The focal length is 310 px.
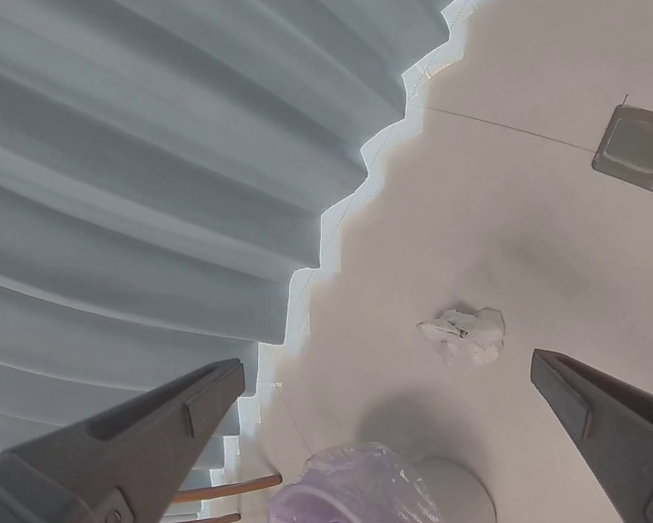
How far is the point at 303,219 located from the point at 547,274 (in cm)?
52.7

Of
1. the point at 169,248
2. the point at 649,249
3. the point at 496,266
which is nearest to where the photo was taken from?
the point at 649,249

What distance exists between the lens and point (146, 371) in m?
0.679

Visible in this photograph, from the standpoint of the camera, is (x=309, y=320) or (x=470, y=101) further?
(x=309, y=320)

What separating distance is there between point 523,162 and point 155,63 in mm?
592

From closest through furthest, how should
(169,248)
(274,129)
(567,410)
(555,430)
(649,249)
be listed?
(567,410) → (649,249) → (555,430) → (274,129) → (169,248)

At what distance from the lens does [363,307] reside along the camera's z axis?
2.084ft

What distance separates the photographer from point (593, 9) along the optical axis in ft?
0.992

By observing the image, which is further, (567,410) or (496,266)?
(496,266)

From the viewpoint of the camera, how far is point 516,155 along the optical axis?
42.4cm

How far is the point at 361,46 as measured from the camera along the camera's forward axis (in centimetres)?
53.1

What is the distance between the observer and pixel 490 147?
1.523ft

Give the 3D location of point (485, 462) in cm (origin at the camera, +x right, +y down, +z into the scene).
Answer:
(21.2, 30.2, 38.2)

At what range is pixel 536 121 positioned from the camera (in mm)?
398

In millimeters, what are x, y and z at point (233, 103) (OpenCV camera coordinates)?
(-163, -251, 475)

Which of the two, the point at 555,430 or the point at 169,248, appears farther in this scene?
the point at 169,248

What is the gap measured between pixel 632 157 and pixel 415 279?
0.398 m

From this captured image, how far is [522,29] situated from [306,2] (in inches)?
16.67

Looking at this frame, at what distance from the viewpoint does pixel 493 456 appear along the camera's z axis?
0.375 meters

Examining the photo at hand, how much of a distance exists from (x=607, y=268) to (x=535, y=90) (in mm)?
323

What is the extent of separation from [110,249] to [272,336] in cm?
40.7

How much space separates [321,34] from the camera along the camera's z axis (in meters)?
0.467

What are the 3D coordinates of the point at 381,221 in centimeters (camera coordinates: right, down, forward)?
(11.2, -8.3, 64.2)
